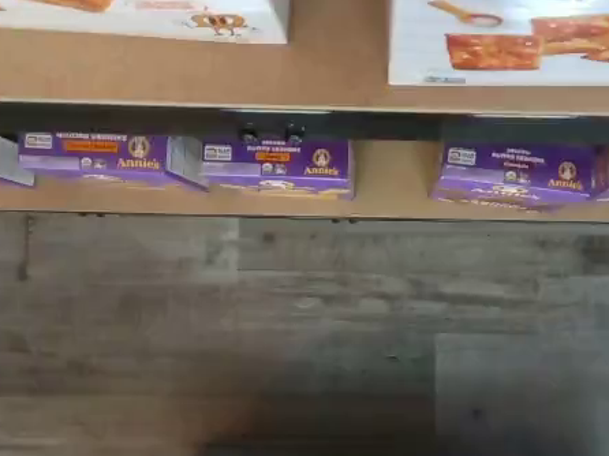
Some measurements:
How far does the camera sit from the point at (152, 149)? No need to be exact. 0.76 m.
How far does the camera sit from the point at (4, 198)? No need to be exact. 0.98 m.
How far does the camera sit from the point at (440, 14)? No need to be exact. 0.22 m.
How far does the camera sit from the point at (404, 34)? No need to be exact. 0.24 m.
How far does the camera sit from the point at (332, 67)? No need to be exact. 0.30 m.
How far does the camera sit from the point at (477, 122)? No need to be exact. 0.32 m.
